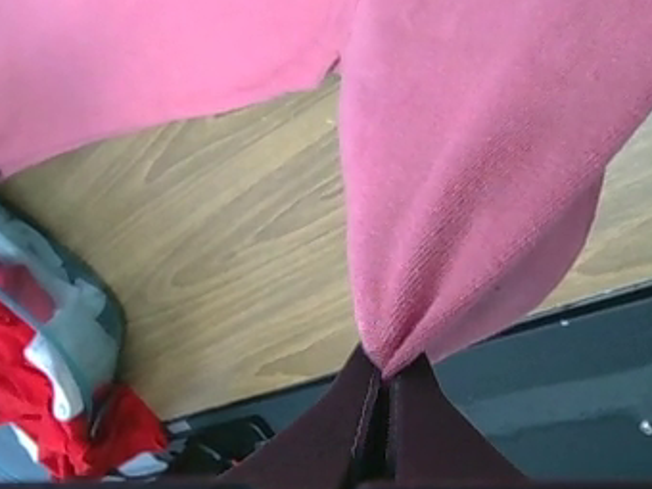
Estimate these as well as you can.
Operator: Distance of point (449, 294) from camera < 32 centimetres?
Robot: yep
Operator: How far off is point (336, 71) from point (127, 225)?
Robot: 25.0 centimetres
Operator: Estimate the true distance between point (319, 146) and point (449, 294).
Robot: 29.2 centimetres
Operator: When you look at this photo, can you tell me which of the two, point (127, 225) or point (319, 146), is positioned farther away from the camera that took it?
Robot: point (127, 225)
Operator: Could you estimate how far point (96, 4) is from the camera?
Robot: 44.3 centimetres
